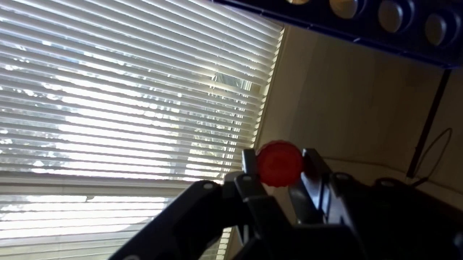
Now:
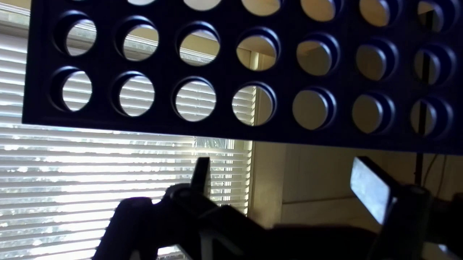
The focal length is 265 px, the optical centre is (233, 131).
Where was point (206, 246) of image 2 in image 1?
on the gripper
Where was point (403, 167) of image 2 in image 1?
[405, 142]
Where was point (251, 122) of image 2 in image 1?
[272, 68]
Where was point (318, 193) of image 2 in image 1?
[319, 150]
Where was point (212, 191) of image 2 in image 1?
[223, 127]
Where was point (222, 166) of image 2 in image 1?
[235, 105]
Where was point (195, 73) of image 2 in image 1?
out of view
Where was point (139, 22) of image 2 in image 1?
out of view
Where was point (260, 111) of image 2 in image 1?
[283, 58]
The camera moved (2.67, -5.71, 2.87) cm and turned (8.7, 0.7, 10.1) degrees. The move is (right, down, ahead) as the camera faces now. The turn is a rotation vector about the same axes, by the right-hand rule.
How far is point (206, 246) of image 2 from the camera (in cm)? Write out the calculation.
Same point in image 1: it moves with the camera, so can't triangulate
Depth by eye ≈ 9.7 cm
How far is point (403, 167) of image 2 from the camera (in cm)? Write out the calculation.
Same point in image 1: (405, 142)
Lens distortion: small
With the camera's turn undone = (405, 142) rotated by (-8.7, -0.7, -10.1) degrees = (405, 152)
Parallax in y = 152 - 167 = -15 px
Pixels from centre = 152 - 131 = 21 px
Depth = (focal length × move down - pixels from centre × move ahead) / parallax = (265 × (-5.71) - 21 × 2.87) / (-15) = (-1513.15 - 60.27) / (-15) = -1573.42 / (-15) = 104.9 cm
